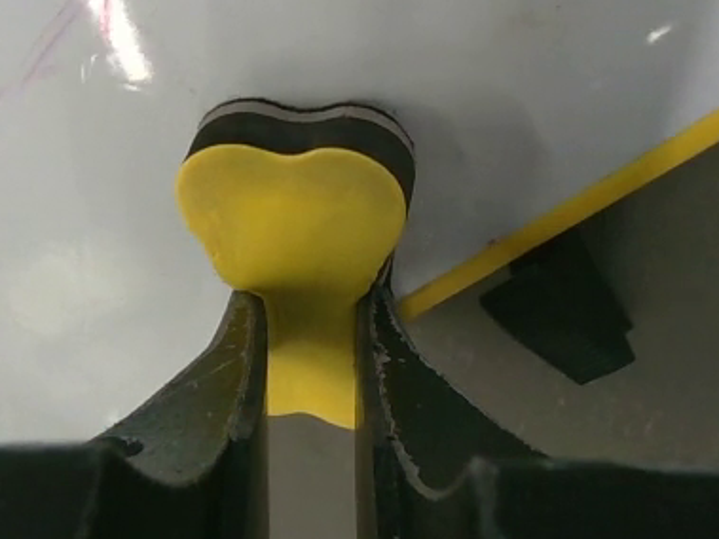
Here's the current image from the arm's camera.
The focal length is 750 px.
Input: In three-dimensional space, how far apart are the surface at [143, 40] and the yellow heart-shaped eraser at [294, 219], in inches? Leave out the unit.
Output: 1.6
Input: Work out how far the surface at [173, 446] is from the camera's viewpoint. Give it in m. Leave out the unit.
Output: 0.079
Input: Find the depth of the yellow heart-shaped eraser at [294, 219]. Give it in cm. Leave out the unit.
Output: 12.5
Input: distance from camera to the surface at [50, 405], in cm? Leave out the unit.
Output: 19.7
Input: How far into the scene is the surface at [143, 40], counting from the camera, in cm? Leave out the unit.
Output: 12.2
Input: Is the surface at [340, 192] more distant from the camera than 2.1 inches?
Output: Yes
